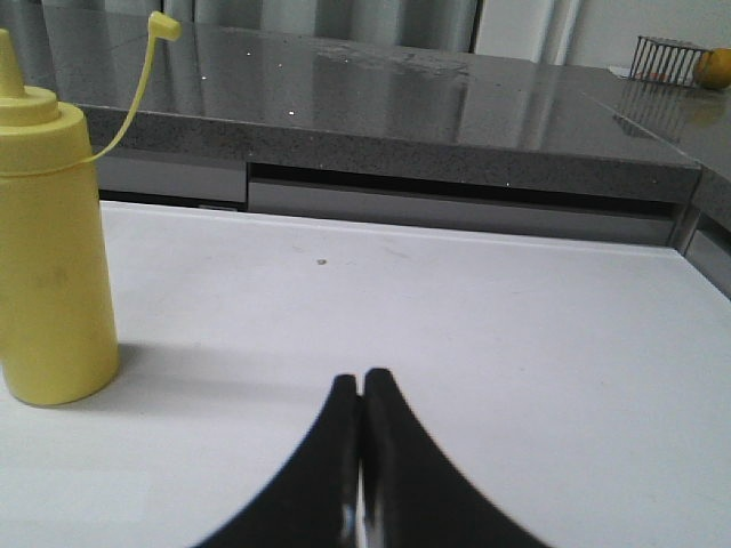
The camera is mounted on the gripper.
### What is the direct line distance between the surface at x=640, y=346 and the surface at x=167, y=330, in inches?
14.0 in

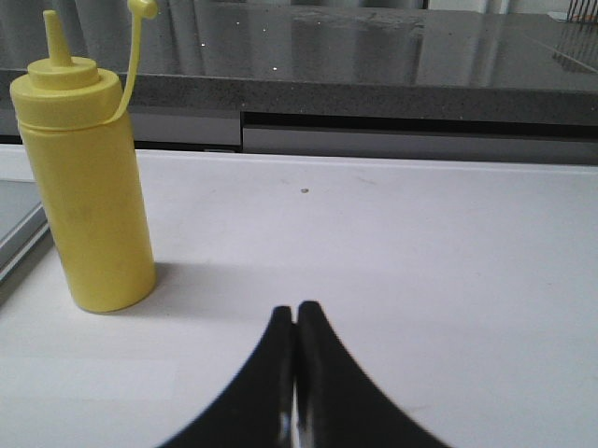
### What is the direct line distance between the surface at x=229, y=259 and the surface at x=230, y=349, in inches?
4.0 in

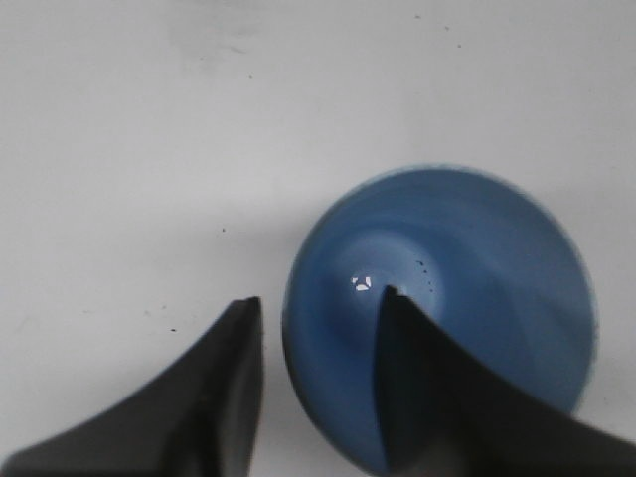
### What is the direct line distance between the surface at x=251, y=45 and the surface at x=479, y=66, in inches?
3.7 in

